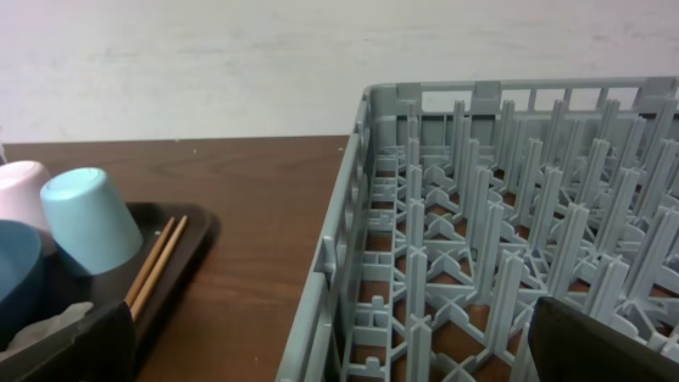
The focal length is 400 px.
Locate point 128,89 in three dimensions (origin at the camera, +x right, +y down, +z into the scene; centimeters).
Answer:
(-33.5, -16.1, 61.5)

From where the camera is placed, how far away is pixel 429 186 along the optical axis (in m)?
0.449

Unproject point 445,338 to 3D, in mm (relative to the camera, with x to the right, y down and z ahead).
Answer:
(75, 105, 283)

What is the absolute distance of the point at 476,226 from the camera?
1.149ft

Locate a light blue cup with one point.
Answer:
(90, 220)

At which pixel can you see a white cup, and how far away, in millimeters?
(10, 191), 356 millimeters

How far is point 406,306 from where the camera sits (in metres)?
0.306

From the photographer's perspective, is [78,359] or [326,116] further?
[326,116]

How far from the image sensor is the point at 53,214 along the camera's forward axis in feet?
1.099

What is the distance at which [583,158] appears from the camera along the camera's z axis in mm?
436

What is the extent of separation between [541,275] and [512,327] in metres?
0.061

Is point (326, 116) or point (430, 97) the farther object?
point (326, 116)

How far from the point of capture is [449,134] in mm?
508

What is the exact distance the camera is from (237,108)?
0.615m

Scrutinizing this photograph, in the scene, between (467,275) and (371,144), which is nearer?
(467,275)

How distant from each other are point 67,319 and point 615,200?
17.36 inches

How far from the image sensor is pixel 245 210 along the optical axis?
45.1cm

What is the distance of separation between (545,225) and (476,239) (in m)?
0.057

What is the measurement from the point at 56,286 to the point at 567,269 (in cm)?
43.1
